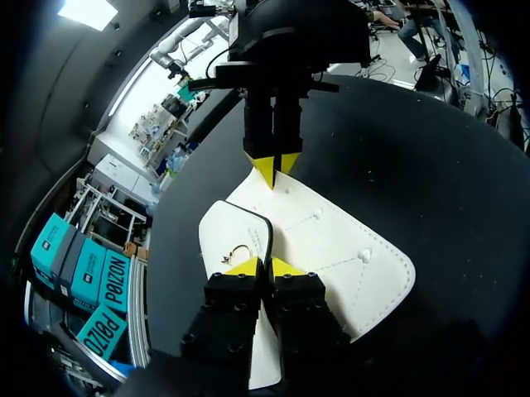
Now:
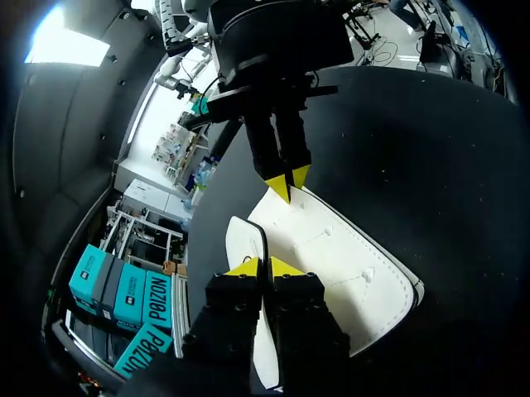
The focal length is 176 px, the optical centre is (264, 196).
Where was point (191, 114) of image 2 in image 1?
[176, 98]
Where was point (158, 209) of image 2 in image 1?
[126, 189]
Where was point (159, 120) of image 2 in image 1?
[143, 98]
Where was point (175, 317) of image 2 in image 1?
[131, 301]
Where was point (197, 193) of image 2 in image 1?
[167, 178]
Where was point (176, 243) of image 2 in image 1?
[139, 226]
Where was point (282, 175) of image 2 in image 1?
[272, 157]
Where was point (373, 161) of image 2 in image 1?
[360, 161]
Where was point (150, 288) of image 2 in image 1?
[108, 268]
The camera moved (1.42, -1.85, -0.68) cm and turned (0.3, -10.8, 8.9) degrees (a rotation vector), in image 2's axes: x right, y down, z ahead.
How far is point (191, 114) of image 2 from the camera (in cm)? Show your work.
Same point in image 1: (176, 98)
Lens distortion: too large to triangulate
Estimated depth ≈ 391.4 cm
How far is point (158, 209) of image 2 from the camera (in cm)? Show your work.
Same point in image 1: (126, 189)
Lens distortion: too large to triangulate
Estimated depth ≈ 349.1 cm
